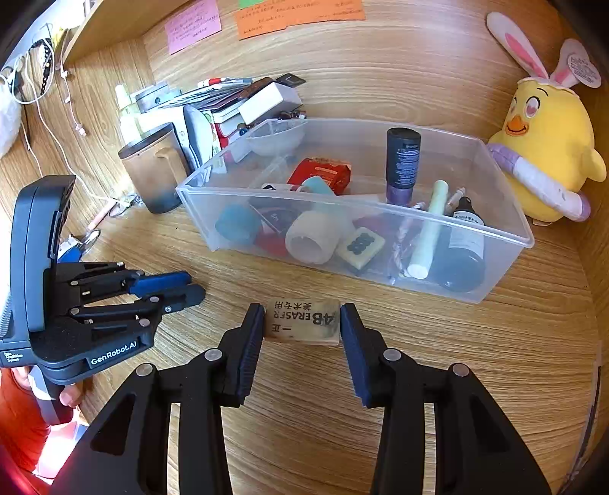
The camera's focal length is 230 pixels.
which of the spot at (214, 406) and the spot at (377, 228) does the camera see from farther away
Use a full sentence.
=> Between the spot at (214, 406) and the spot at (377, 228), the greater distance from the camera belongs to the spot at (377, 228).
which of the spot at (149, 357) and the spot at (336, 340) does the camera see from farther away
Use a full sentence.
=> Between the spot at (149, 357) and the spot at (336, 340), the greater distance from the camera belongs to the spot at (149, 357).
which of the spot at (119, 229) and the spot at (184, 238) does the camera see from farther away
Use a full sentence.
=> Between the spot at (119, 229) and the spot at (184, 238), the greater distance from the camera belongs to the spot at (119, 229).
distance from camera to the spot at (195, 231) in cm? Use a full sentence.
=> Measured from the camera, the spot at (195, 231) is 26.0 centimetres away.
Estimate the true distance between the spot at (336, 340) and the spot at (195, 231). Report lengths in cm. Use a full sentence.
=> The spot at (195, 231) lies at a distance from the spot at (336, 340) of about 21.6 centimetres.
How much is the distance from the spot at (149, 357) to the spot at (214, 406) in cm? Use a full sentence.
=> Taking depth into account, the spot at (149, 357) and the spot at (214, 406) are 15.0 centimetres apart.
How far are the spot at (119, 229) and the spot at (377, 228) from each other in cm? Use a full sentence.
=> The spot at (377, 228) lies at a distance from the spot at (119, 229) of about 39.5 centimetres.
